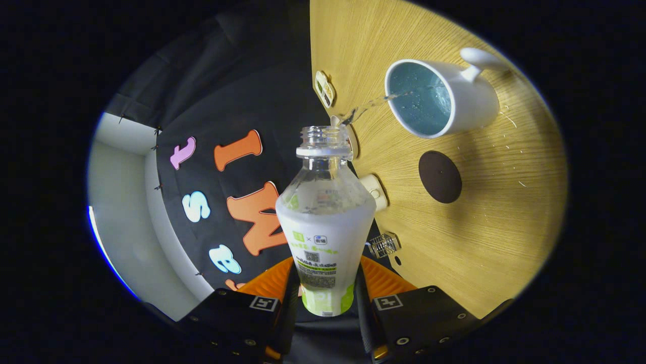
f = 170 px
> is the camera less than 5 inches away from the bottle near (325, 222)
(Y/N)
Y
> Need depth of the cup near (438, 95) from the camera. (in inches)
Maybe 5.1 inches.
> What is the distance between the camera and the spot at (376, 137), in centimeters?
Close to 40.4 centimeters.
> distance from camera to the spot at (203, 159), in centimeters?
Around 77.1 centimeters.
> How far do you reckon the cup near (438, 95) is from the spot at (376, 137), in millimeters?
I get 277 millimeters.
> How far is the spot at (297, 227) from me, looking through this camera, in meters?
That's 0.081 meters.
